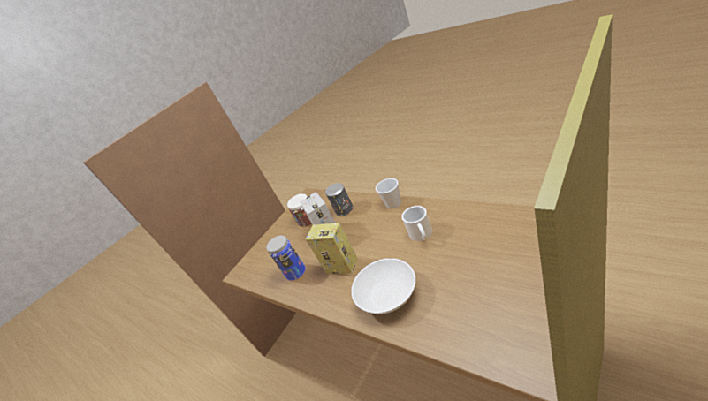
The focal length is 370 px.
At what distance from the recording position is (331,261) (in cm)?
116.3

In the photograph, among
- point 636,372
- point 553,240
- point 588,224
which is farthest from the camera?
point 636,372

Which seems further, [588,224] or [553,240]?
[588,224]

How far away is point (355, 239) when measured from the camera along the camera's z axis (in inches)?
50.82

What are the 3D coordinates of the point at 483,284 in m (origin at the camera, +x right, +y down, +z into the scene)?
(0.333, 0.219, 0.972)

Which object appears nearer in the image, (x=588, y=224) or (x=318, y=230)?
(x=588, y=224)

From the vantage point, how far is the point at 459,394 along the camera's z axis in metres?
1.459

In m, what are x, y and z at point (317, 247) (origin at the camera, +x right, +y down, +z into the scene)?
(-0.111, 0.145, 1.134)

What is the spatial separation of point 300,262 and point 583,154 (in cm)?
89.5

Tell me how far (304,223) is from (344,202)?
0.185 m

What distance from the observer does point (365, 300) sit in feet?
3.442

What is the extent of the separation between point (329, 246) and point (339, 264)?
0.263 ft

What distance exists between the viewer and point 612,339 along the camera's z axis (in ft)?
4.650

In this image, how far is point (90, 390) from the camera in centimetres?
219.5

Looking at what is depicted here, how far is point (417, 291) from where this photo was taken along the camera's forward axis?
1.028m

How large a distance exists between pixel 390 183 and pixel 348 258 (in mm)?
345

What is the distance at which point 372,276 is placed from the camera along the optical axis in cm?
110.1

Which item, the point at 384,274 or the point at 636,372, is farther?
the point at 636,372

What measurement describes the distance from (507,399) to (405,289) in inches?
28.75

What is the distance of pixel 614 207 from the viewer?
1872mm

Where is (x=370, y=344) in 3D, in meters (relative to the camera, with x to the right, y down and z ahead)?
(0.078, 0.682, 1.764)

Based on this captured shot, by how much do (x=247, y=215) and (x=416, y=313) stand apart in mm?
1068

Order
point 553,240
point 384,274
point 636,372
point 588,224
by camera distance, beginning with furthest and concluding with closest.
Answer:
point 636,372 → point 384,274 → point 588,224 → point 553,240
